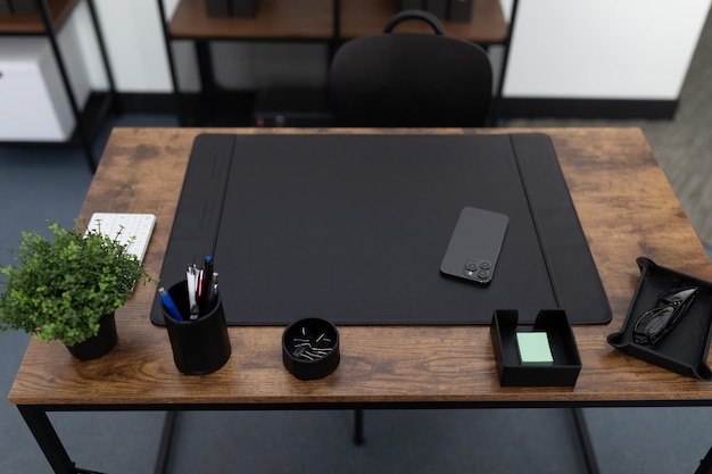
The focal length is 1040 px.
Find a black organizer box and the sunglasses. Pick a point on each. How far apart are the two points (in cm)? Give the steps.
Black organizer box: at (556, 344), depth ≈ 169.8 cm
Sunglasses: at (663, 315), depth ≈ 171.5 cm
Gap across the image ≈ 18.5 cm
Depth gap = 171.5 − 169.8 = 1.7 cm
Total distance = √(gap across the image² + depth gap²) = √(18.5² + 1.7²) = 18.6 cm
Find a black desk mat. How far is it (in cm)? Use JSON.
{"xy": [380, 230], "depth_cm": 188.8}
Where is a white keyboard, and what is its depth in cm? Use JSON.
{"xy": [125, 229], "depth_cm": 189.3}
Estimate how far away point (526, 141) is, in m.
2.108
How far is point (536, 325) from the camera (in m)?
1.722
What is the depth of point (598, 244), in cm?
188.9
